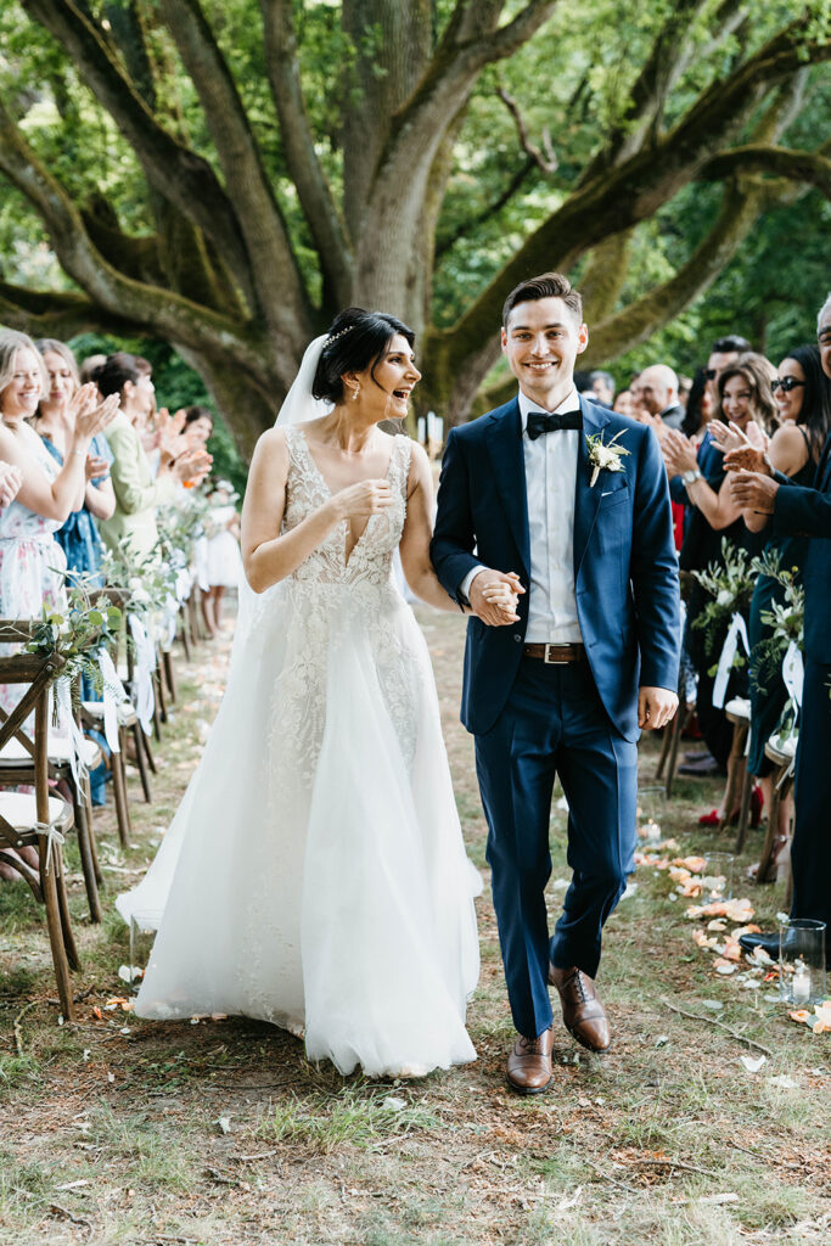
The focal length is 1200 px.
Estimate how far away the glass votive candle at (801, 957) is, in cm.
405.9
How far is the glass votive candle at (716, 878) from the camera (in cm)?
525.8
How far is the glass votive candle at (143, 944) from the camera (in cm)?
439.8
